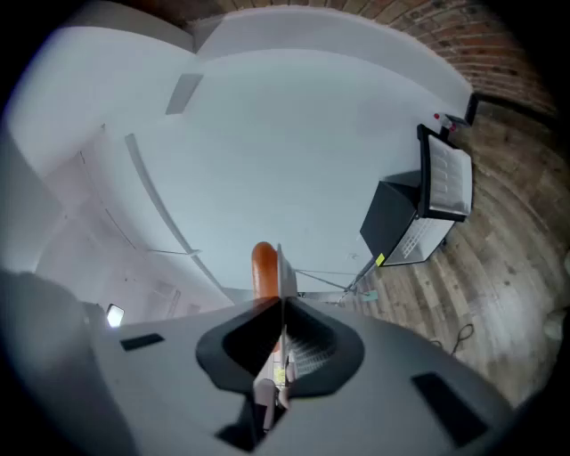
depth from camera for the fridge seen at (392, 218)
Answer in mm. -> 617 mm
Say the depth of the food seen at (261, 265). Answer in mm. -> 123 mm
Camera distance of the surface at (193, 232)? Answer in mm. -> 1118 mm
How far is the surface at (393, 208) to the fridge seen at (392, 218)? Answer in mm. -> 53 mm
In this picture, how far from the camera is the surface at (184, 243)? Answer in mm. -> 1213 mm
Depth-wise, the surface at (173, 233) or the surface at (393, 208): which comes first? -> the surface at (393, 208)
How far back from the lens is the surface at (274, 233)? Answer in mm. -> 1100 mm
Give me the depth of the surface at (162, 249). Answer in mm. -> 1244 mm
